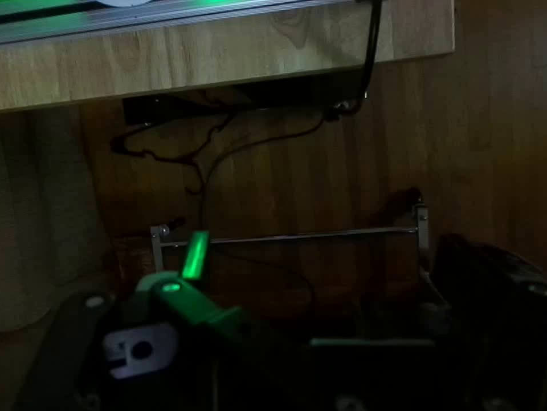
nearer item, point (254,67) vs point (453,201) ... Point (254,67).
the low metal bar at pixel (310,235) z-depth ... 1.165 m.
straight-line distance point (244,158) to point (453,201) ... 0.583 m.
